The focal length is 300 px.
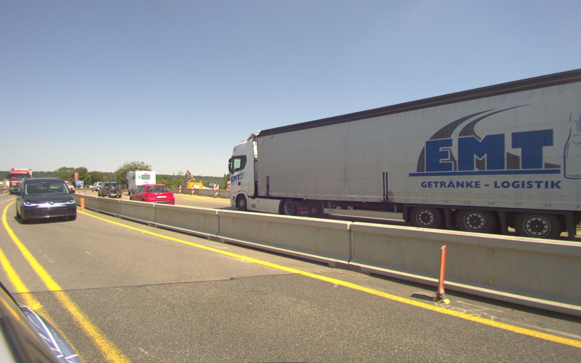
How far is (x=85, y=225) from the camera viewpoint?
1175 cm

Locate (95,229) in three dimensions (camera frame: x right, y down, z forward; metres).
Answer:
(-6.66, 1.68, 10.55)

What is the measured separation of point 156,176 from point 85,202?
17923 mm

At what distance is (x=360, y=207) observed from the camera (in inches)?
428

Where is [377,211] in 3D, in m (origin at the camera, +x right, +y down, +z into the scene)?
(3.86, 1.27, 12.78)

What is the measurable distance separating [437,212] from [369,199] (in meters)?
2.12

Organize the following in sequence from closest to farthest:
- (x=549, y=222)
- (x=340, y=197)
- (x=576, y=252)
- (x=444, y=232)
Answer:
(x=576, y=252)
(x=444, y=232)
(x=549, y=222)
(x=340, y=197)

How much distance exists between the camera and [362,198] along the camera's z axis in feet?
34.4

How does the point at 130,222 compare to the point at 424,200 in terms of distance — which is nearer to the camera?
the point at 424,200

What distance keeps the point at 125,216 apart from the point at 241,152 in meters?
6.24

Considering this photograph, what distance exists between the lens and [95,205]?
16640 mm

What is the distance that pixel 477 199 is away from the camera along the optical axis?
26.5 ft

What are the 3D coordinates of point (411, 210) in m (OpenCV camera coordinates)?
(3.96, 0.94, 9.54)

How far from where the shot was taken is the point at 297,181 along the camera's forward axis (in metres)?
12.7

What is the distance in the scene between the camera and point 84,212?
57.0 ft

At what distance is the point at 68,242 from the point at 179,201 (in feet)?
29.3

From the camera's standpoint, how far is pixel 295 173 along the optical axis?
42.0ft

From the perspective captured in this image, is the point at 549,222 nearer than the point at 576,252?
No

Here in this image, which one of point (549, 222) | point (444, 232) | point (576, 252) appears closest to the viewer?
point (576, 252)

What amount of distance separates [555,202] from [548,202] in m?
0.12

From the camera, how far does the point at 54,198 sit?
44.5ft

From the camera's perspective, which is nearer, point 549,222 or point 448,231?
point 448,231

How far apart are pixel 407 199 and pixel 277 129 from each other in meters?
6.64
